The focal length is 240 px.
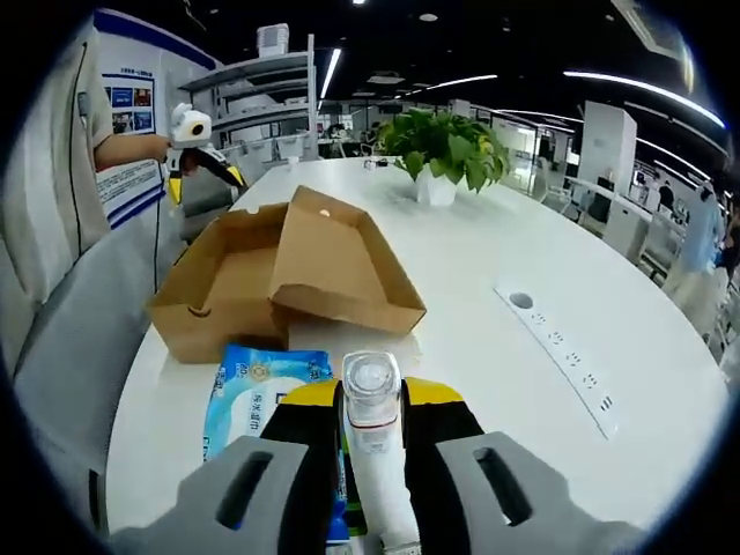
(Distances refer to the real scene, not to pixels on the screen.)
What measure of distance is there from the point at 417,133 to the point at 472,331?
494 millimetres

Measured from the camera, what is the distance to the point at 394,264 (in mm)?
332

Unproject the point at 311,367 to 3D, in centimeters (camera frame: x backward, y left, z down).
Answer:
(-20.5, 5.4, 8.5)

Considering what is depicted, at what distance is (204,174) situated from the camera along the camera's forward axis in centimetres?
158.5

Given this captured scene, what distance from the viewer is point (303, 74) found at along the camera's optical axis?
7.363ft

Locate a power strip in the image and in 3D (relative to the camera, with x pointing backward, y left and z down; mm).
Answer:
[567,359], at (-223, -251, 110)

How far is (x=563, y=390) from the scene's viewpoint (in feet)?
0.622

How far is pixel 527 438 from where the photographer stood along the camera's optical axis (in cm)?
15.6

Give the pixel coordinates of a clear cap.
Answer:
[371, 419]

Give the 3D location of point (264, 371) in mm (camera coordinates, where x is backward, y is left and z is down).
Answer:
(-193, 97, 89)

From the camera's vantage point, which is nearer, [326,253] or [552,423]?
[552,423]

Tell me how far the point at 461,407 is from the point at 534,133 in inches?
258.29

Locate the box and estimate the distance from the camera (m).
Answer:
[249,289], 0.352 m

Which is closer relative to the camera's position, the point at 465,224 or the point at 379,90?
the point at 465,224

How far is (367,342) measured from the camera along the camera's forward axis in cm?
27.3

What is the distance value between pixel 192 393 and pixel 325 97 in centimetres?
686.7

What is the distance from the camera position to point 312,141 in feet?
6.600

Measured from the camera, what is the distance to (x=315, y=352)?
0.703 feet

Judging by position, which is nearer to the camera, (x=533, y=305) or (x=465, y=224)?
(x=533, y=305)

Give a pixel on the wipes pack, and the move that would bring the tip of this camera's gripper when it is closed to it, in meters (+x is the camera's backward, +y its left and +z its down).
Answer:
[261,391], offset (-0.047, 0.104, 0.045)

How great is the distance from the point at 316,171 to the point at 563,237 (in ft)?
3.849
